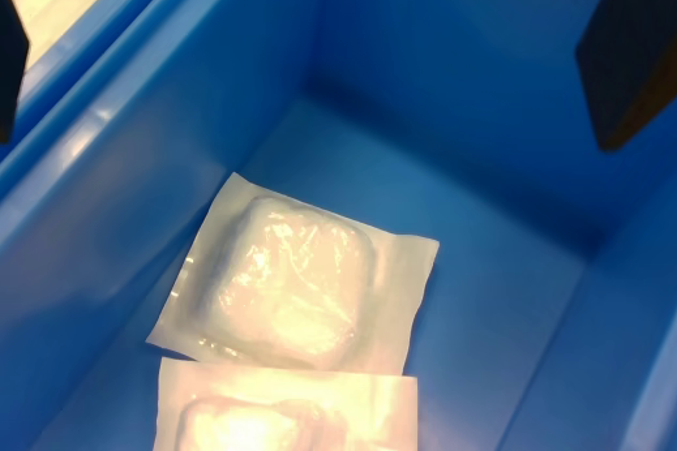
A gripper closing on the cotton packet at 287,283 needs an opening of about 5.5 centimetres.
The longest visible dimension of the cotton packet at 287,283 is 8.0 centimetres.
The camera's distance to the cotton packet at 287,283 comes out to 26.0 centimetres.
